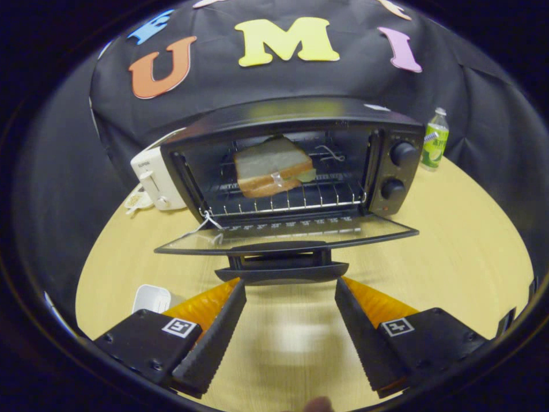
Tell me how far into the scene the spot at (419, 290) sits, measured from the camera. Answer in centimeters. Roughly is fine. 15 cm.
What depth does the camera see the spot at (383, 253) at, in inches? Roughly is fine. 8 in.
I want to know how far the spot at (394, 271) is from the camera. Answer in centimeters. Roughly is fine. 18 cm.
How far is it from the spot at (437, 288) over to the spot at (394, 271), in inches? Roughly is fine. 3 in.
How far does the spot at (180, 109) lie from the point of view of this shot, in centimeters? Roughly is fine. 48 cm.
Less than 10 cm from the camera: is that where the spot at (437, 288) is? No.
